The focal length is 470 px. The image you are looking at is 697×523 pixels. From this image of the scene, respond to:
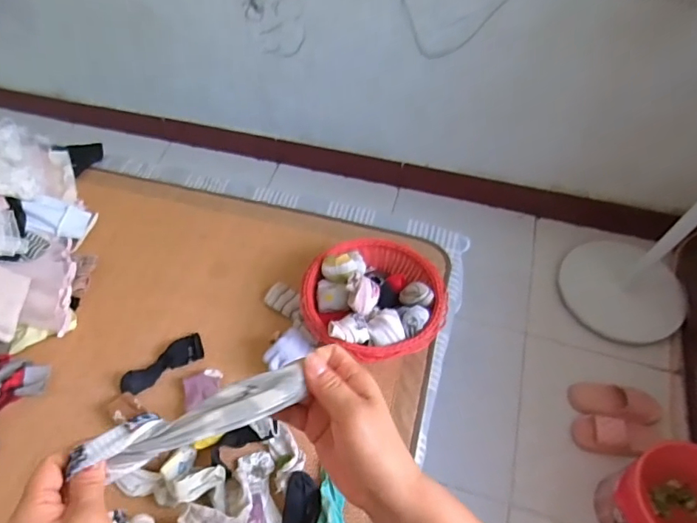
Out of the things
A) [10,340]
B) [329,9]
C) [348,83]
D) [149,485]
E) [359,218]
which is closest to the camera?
[149,485]

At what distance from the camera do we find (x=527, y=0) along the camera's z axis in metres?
1.229

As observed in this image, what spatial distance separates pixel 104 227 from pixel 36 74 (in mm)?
1156

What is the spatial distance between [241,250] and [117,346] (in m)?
0.348

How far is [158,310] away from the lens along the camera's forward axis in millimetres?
1017

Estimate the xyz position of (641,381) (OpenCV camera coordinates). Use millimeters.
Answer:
(836, 347, 1440)

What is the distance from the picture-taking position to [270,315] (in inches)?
40.01

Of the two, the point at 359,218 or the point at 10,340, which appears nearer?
the point at 10,340

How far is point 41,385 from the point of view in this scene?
91.6cm

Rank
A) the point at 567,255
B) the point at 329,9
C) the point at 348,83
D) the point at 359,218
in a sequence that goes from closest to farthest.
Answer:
1. the point at 359,218
2. the point at 329,9
3. the point at 348,83
4. the point at 567,255

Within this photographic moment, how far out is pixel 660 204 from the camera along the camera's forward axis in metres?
1.460

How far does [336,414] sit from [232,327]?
2.325ft

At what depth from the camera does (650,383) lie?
1430mm

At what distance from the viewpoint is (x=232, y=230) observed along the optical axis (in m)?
1.141

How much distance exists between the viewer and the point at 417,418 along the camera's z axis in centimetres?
91.0

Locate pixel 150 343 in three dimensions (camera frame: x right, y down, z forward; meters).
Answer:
(-0.428, 0.177, 0.979)

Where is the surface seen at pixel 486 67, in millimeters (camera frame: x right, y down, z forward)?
(394, -563, 1413)

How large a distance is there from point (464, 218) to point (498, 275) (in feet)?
0.832

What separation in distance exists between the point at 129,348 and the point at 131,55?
122.1 cm

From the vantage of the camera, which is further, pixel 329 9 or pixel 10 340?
pixel 329 9

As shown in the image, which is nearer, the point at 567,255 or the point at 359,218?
the point at 359,218

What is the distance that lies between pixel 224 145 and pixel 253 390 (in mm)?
1783

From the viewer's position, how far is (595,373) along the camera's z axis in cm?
152.1
